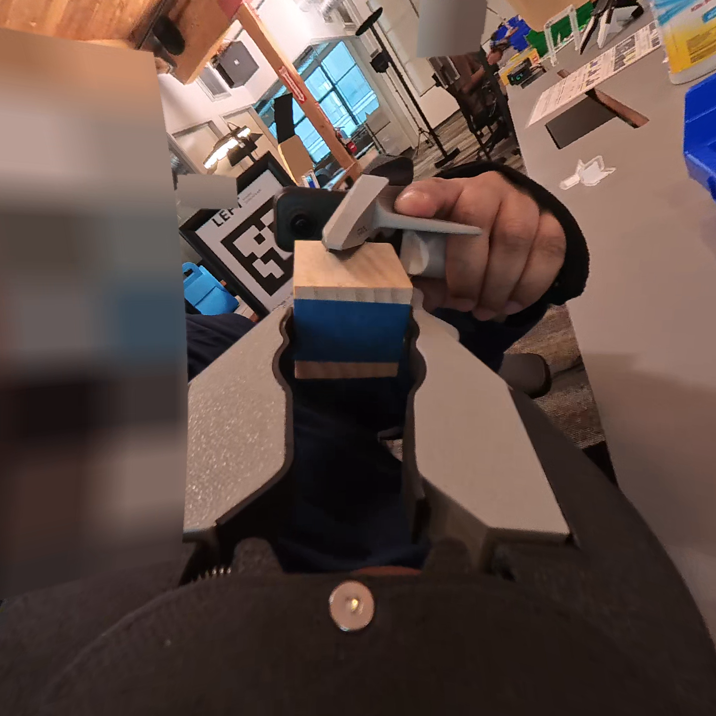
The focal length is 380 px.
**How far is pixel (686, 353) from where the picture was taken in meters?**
0.274

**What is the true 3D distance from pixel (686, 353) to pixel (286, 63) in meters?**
5.423

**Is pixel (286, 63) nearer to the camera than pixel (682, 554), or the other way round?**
pixel (682, 554)

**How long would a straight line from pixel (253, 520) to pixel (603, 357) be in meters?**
0.333

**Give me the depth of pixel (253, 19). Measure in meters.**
4.096

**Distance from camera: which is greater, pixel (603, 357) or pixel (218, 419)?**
pixel (603, 357)

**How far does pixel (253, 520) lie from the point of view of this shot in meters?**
0.068

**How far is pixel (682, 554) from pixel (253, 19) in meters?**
5.684

